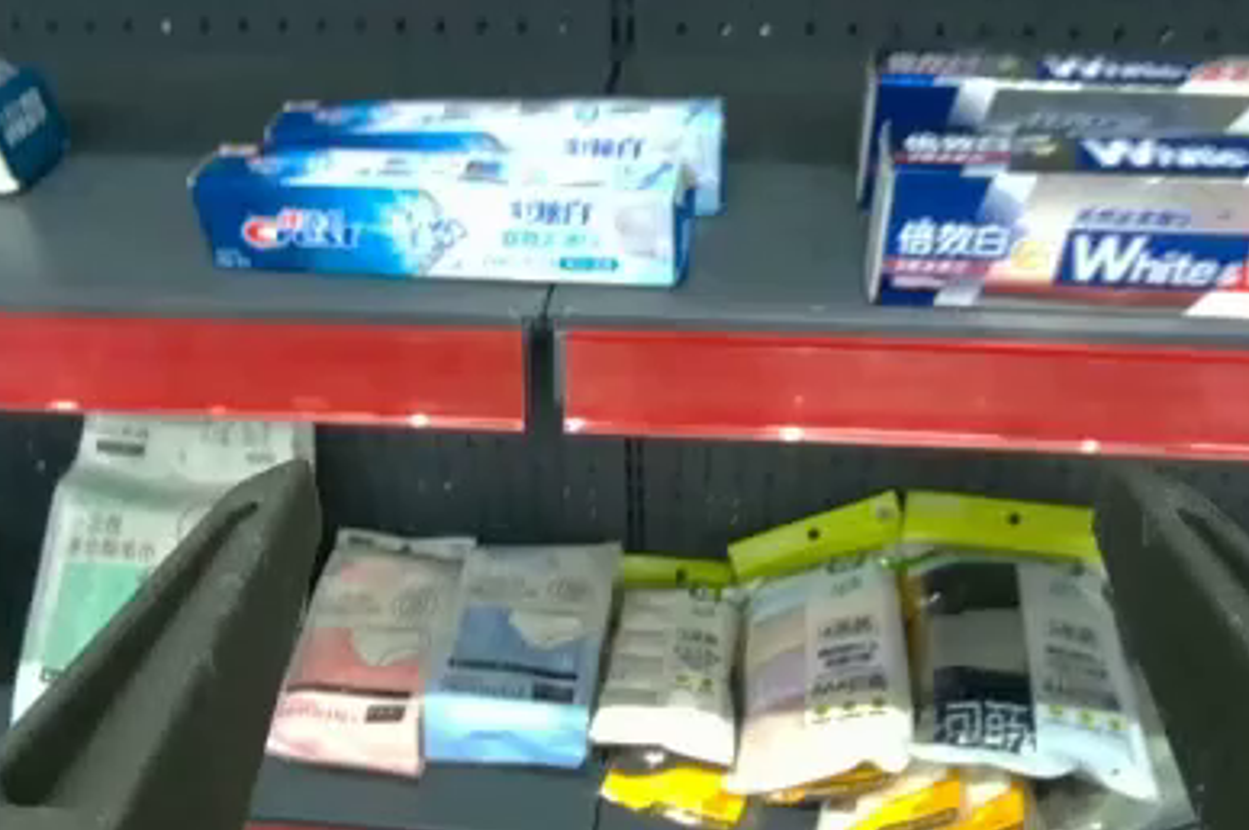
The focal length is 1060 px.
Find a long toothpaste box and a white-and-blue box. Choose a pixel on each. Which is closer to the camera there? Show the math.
Long toothpaste box: pixel (1199, 226), depth ≈ 37.7 cm
White-and-blue box: pixel (577, 130), depth ≈ 45.0 cm
Compare the depths: 37.7 < 45.0
Answer: long toothpaste box
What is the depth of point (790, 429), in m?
0.408
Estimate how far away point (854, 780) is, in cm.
69.1
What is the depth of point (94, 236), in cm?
47.9
